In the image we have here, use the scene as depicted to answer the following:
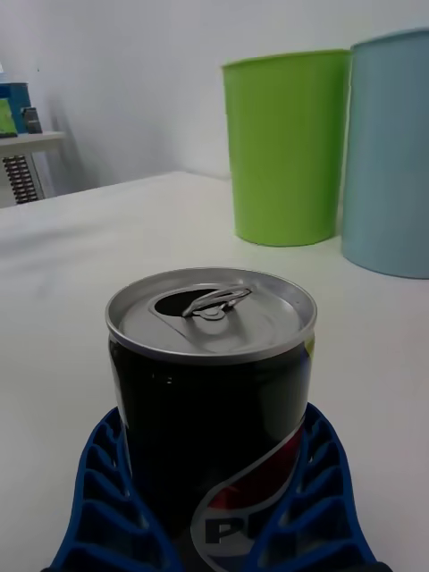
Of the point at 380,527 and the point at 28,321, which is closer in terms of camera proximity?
the point at 380,527

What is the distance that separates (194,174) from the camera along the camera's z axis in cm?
98.9

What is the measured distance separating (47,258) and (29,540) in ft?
1.339

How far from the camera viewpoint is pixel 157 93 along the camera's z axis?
1.005 m

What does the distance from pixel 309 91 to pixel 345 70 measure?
0.157ft

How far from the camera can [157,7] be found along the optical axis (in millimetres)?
862

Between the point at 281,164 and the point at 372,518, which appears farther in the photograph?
the point at 281,164

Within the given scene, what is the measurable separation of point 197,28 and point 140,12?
273 mm

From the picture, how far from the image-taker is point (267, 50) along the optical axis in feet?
2.108

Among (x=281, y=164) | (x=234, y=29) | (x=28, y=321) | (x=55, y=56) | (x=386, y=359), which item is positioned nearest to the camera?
(x=386, y=359)

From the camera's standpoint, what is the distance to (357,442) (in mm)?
205

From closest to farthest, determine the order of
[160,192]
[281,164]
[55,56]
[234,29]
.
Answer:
[281,164]
[234,29]
[160,192]
[55,56]

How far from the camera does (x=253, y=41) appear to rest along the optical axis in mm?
662

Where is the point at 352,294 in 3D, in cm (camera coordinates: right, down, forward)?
(14.3, 0.6, 35.5)

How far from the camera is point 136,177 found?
4.367 ft

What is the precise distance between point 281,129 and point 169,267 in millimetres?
213

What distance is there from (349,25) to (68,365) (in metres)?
0.595

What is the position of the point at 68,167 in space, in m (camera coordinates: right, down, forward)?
(-0.844, -0.719, 2.070)

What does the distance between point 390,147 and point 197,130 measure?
67.6cm

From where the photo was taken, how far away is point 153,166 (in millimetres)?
1188

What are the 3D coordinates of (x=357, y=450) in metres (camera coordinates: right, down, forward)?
(0.085, 0.094, 0.201)

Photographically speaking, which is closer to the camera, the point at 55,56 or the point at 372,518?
the point at 372,518

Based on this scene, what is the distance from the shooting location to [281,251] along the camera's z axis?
466 millimetres
